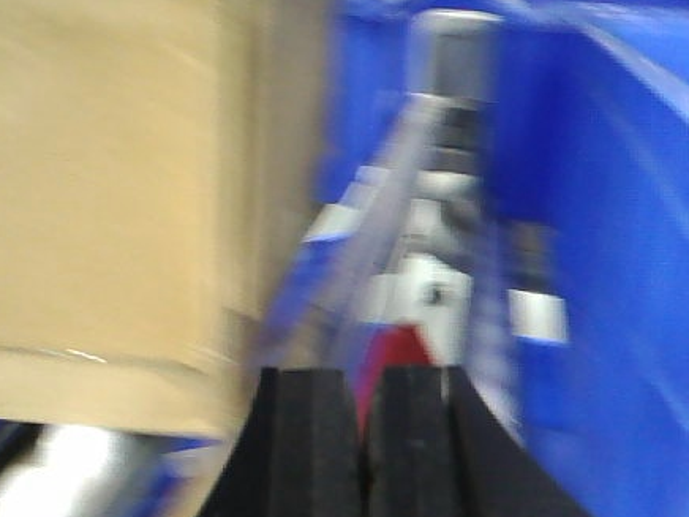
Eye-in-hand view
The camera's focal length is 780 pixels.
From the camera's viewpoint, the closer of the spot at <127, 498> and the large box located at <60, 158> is the large box located at <60, 158>.
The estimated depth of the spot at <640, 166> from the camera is 30.1 centimeters.
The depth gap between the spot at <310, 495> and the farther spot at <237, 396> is 23.4 centimeters.
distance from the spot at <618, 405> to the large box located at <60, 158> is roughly 22.6 centimeters
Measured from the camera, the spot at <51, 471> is 34.2 centimeters away.
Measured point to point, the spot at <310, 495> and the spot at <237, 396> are 23.9 centimeters apart.
